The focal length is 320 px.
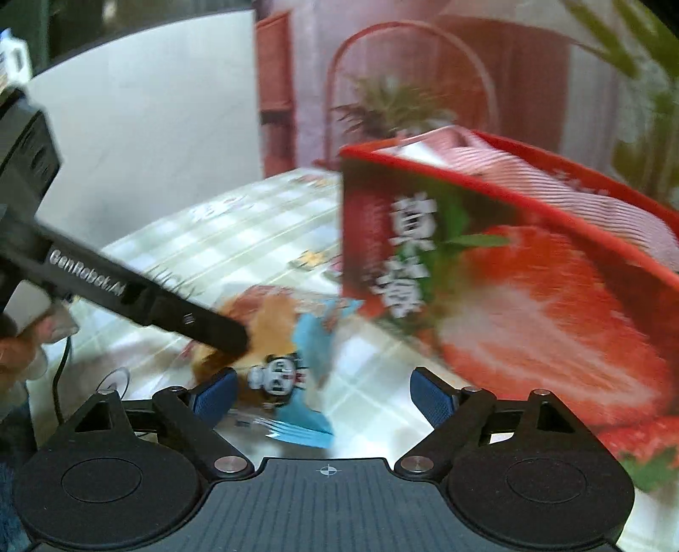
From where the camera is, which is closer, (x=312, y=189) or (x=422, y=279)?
(x=422, y=279)

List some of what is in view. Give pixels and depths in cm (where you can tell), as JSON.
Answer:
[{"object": "box", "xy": [531, 297], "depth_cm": 13.9}, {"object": "pink ribbed cloth", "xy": [552, 178]}]

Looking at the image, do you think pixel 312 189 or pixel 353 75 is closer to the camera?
pixel 312 189

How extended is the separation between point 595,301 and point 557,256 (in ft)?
0.098

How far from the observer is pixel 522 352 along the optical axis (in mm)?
156

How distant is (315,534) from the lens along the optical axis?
39 mm

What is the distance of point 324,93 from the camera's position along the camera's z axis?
0.638 meters

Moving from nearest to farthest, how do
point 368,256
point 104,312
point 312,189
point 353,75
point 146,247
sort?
point 368,256 → point 104,312 → point 146,247 → point 312,189 → point 353,75

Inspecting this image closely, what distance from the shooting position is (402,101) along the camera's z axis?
1.635ft

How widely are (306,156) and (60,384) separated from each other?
0.773 metres

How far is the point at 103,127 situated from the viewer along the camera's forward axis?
0.752 meters

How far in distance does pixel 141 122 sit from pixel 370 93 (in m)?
0.783

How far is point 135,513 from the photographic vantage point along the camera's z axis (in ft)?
0.121

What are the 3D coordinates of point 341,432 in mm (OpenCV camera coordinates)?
(9, 82, 179)

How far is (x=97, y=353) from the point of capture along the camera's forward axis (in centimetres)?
22.4

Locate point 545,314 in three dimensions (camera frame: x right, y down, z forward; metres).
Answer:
(0.114, 0.009, 0.136)

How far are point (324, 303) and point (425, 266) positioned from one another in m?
0.070

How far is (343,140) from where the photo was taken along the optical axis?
0.665 m
